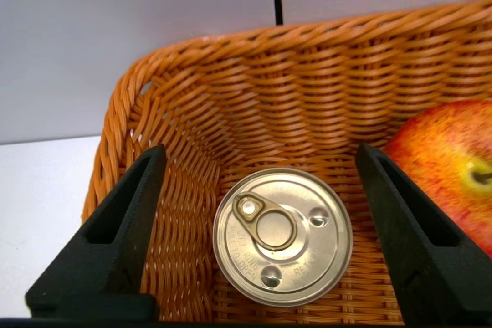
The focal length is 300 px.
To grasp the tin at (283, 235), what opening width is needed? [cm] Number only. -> 7
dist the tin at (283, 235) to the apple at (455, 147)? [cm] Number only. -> 8
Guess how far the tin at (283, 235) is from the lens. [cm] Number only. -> 14
